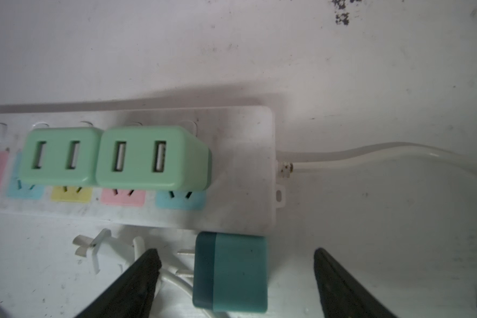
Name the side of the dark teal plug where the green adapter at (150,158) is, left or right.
left
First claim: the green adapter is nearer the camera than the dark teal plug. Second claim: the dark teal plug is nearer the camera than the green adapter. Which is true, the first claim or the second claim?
the first claim
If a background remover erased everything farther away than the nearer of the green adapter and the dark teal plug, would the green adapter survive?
yes
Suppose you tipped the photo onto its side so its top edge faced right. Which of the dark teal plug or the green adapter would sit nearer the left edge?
the dark teal plug
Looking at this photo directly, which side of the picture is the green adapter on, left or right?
left
